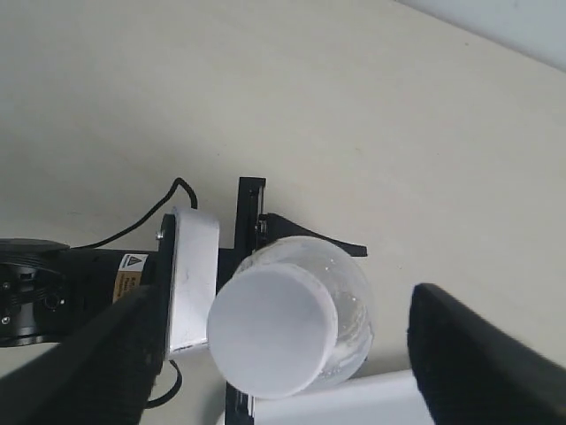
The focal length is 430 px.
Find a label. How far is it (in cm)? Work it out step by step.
Position in the image: (128, 276)
Endpoints: (116, 274), (140, 281)
Size in the image = √((140 - 116)² + (281 - 274)²) = 25 px
True size ≈ 1.6 cm
Depth = focal length · true size / size in the image = 430 · 1.6 / 25 = 27.5 cm
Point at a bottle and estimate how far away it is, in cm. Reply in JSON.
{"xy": [289, 329], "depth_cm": 13.3}
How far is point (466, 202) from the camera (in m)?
0.361
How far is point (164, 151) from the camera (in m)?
0.432
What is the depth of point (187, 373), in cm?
36.0
